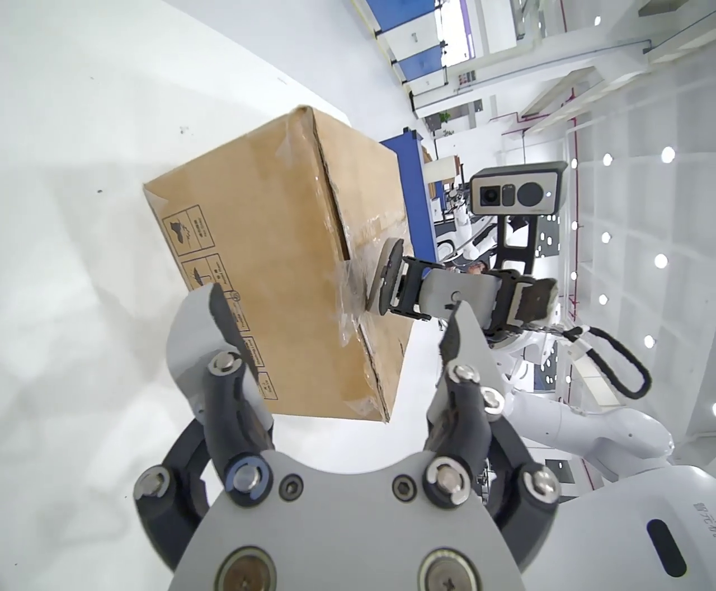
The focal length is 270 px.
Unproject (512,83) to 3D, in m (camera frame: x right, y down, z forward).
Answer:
(3.260, -4.350, 4.991)

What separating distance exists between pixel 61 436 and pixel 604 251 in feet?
27.697

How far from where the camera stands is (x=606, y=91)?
4.526 m

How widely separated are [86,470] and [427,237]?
1.128m

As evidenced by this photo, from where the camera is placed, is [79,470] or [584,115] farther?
[584,115]

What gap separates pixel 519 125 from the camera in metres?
6.523

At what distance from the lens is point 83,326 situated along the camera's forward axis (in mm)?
166

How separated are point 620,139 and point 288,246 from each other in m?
8.153

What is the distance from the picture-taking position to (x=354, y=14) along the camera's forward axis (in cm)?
337.0

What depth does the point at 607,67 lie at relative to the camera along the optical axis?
13.558ft

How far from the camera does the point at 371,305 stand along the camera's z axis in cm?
21.2

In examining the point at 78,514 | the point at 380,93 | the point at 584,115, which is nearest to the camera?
the point at 78,514

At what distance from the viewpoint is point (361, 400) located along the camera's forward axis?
225 millimetres

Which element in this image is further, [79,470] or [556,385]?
[556,385]

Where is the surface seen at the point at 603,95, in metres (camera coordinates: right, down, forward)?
(5.117, -4.136, 4.771)

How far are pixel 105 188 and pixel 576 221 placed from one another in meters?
8.880

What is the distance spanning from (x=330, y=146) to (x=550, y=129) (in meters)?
9.109

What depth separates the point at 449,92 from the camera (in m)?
5.605

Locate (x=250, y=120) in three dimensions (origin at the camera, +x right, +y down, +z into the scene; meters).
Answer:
(-0.133, -0.249, 0.357)

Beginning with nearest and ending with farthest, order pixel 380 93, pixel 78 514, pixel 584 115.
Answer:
1. pixel 78 514
2. pixel 380 93
3. pixel 584 115

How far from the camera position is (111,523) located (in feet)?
0.531

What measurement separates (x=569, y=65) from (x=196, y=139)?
7191mm
